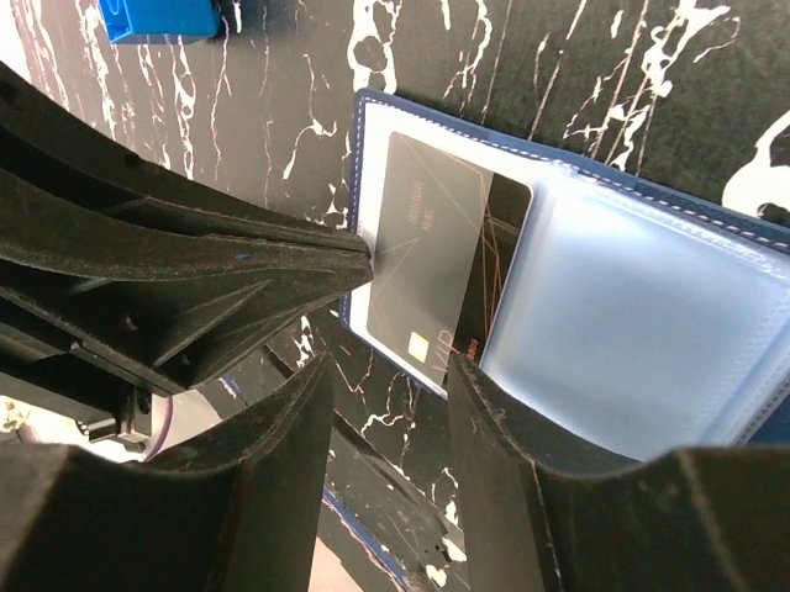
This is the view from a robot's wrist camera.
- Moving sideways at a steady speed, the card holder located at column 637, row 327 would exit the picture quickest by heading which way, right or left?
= right
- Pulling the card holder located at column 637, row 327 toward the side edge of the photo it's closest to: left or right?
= right
